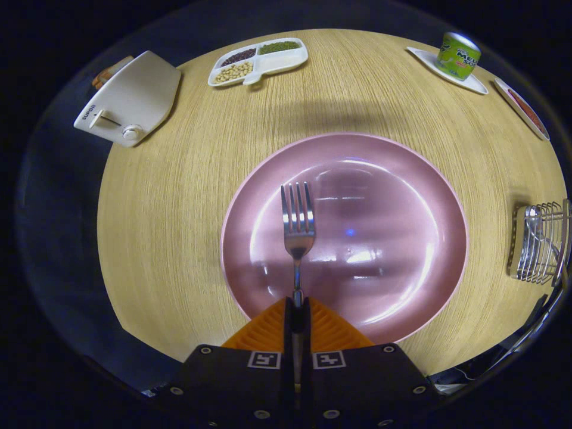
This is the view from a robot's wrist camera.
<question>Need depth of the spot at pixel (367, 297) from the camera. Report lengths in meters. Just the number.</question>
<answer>0.15</answer>
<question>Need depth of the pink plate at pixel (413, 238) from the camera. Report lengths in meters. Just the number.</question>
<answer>0.15</answer>
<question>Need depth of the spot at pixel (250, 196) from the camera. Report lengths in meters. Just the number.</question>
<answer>0.17</answer>
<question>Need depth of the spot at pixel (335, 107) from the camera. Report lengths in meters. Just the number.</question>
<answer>0.18</answer>
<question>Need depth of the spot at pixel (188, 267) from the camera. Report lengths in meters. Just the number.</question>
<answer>0.21</answer>
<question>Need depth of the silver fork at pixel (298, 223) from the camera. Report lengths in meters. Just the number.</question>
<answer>0.16</answer>
